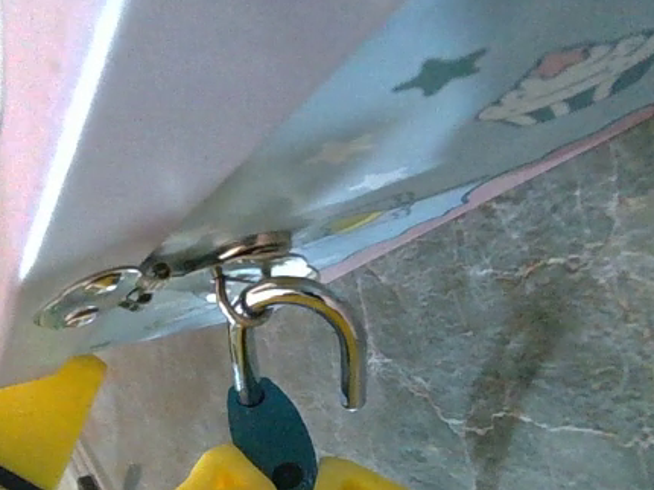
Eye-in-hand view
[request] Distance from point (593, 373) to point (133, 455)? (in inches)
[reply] Just about 12.4 inches.
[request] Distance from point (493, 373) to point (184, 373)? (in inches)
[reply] Just about 6.6 inches.
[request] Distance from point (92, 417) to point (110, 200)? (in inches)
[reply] Just about 17.1 inches.
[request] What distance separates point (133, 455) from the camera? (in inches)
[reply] It's about 13.5 inches away.
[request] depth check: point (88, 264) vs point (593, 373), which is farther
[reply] Point (593, 373) is the farther one.
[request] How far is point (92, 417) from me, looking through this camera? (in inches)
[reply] 17.0 inches or so.
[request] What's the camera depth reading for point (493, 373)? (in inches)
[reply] Approximately 4.2 inches.
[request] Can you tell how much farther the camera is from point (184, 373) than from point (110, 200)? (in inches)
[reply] Just about 7.7 inches.
